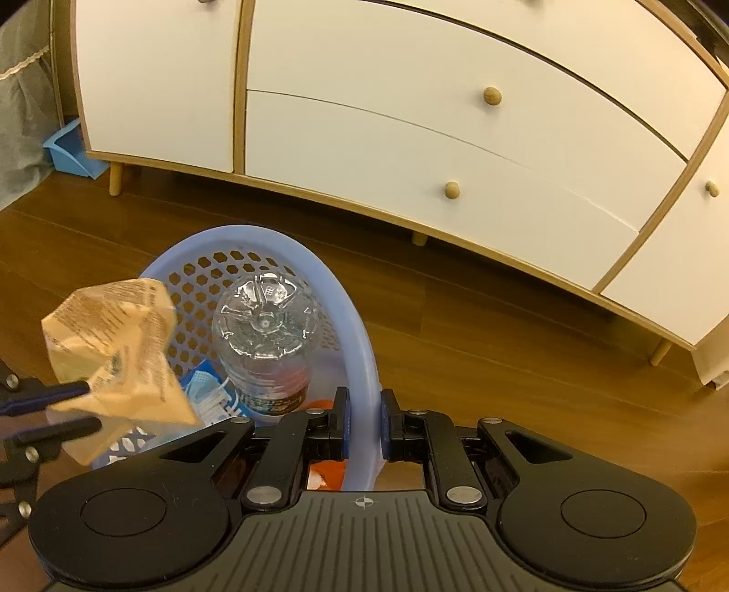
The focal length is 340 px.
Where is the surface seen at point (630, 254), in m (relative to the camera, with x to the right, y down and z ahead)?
(0.393, -0.090, 0.391)

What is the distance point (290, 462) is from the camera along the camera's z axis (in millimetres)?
67

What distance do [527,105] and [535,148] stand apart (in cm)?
5.6

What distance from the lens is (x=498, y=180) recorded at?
37.8 cm

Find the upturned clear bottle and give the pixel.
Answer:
[264,337]

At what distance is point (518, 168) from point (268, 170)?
340mm

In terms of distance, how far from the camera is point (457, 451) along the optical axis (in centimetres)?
7.1

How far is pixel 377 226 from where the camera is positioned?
617mm

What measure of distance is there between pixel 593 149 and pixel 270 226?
521 mm

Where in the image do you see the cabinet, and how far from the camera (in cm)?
[410, 136], 36.2 cm

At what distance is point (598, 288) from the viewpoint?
0.454 meters

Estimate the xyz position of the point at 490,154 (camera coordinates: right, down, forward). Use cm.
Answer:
(14.5, -19.2, 35.5)

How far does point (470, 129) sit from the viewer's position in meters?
0.338

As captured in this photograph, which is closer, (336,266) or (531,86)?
(531,86)

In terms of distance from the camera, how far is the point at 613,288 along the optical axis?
17.52 inches

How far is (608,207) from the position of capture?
35.5 centimetres

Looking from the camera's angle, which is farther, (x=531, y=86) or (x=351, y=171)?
(x=351, y=171)

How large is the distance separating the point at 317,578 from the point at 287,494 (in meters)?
0.020
